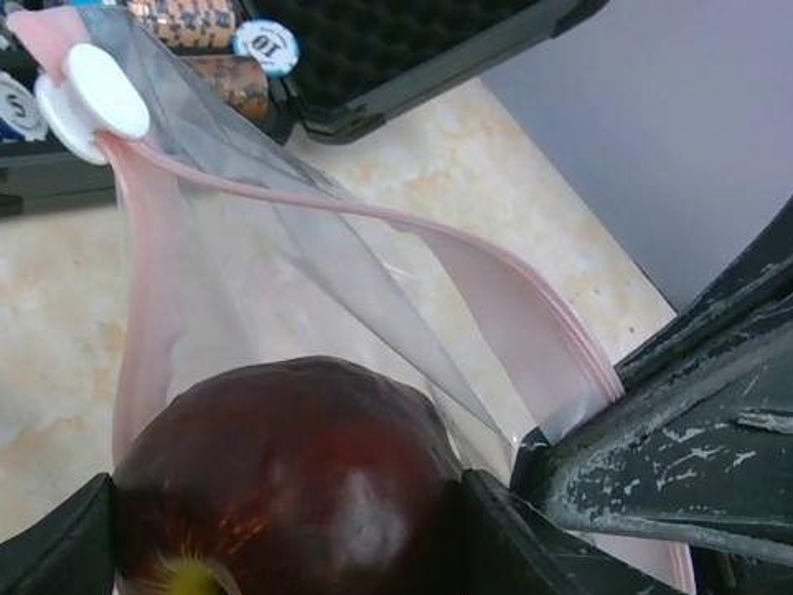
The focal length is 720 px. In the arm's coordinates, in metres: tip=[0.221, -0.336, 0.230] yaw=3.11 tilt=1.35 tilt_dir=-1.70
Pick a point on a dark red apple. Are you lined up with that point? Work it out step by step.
Dark red apple: pixel (292, 552)
Going straight down, the gripper lands at: (296, 488)
Error right in the picture ≈ -0.014 m
Error up in the picture ≈ -0.022 m
Picture right, in the arm's axes = (cos(yaw), sin(yaw)) = (cos(3.11), sin(3.11)) = (-1.000, 0.032)
Picture up, in the arm's axes = (-sin(yaw), cos(yaw)) = (-0.032, -1.000)
Move = error right × picture right + error up × picture up = -0.014 × (-1.000, 0.032) + (-0.022) × (-0.032, -1.000) = (0.015, 0.022) m
Goal = tip + move = (0.221, -0.336) + (0.015, 0.022) = (0.236, -0.314) m
Length of the move = √(0.015² + 0.022²) = 0.027 m
Lined up (within 0.02 m)? 0.027 ≥ 0.02, so no
